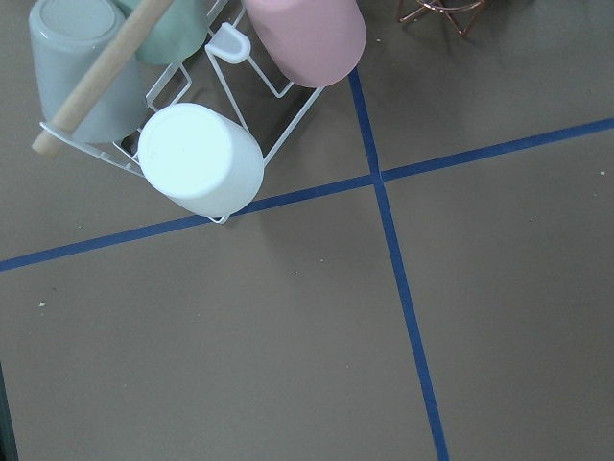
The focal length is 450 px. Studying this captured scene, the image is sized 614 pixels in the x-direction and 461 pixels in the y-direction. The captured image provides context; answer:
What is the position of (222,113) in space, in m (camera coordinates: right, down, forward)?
(-0.083, -0.115, 0.432)

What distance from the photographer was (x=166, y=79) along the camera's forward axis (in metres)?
0.43

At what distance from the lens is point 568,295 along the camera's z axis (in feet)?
1.32

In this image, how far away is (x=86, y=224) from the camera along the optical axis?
0.44 metres

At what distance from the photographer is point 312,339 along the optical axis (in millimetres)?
418

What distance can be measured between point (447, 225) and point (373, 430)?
0.659 ft

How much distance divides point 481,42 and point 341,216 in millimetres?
209

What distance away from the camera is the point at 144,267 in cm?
43.3

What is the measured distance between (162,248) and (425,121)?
27.8 centimetres

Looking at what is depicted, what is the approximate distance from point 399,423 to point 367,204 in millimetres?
203

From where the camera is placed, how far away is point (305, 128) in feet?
1.40

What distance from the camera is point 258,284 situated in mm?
424

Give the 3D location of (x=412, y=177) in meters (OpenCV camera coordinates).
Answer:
(0.098, -0.052, 0.417)

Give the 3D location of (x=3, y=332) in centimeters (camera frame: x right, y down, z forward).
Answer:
(-30.2, 9.9, 44.1)

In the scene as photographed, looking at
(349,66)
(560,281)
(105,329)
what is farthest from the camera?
(105,329)

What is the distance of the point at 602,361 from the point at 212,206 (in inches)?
14.46

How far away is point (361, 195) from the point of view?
0.42 m

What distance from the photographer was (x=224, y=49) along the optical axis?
0.27 meters

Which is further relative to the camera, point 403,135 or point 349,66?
point 403,135

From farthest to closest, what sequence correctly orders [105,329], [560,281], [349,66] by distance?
1. [105,329]
2. [560,281]
3. [349,66]

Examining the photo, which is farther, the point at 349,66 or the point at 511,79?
the point at 511,79

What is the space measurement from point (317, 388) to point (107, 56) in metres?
0.32

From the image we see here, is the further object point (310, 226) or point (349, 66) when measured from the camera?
point (310, 226)
